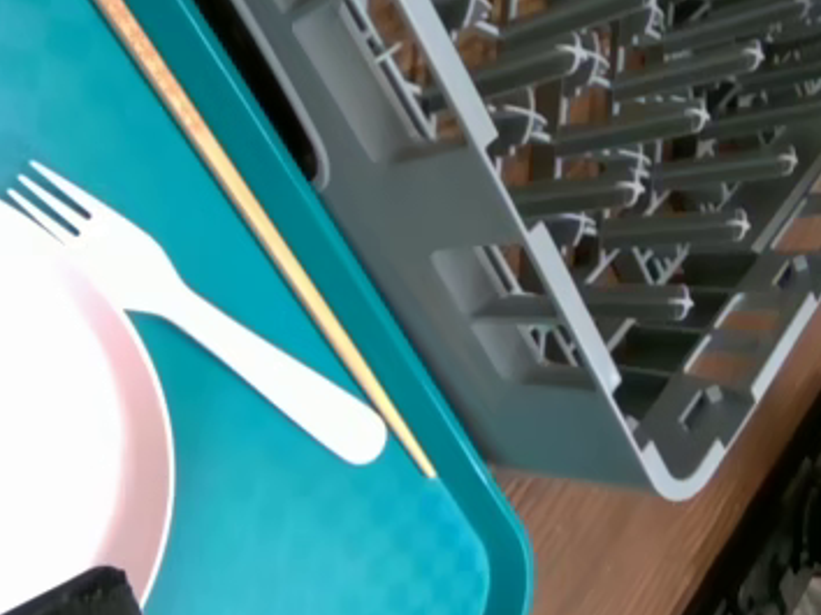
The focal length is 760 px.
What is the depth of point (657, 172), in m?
0.397
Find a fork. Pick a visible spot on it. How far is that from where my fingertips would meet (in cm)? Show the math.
Where the fingertips would meet: pixel (491, 608), depth ≈ 9.5 cm
Fork: pixel (117, 254), depth ≈ 23.7 cm
Forward = object depth − fingertip depth = 23.7 − 9.5 = 14.2 cm
Right of the fingertips ≈ -11.9 cm
Down from the fingertips ≈ -6.1 cm
Total distance = √(forward² + right² + down²) = √(14.2² + (-11.9)² + (-6.1)²) = 19.5 cm
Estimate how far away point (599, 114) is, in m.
0.382
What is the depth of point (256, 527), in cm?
28.0
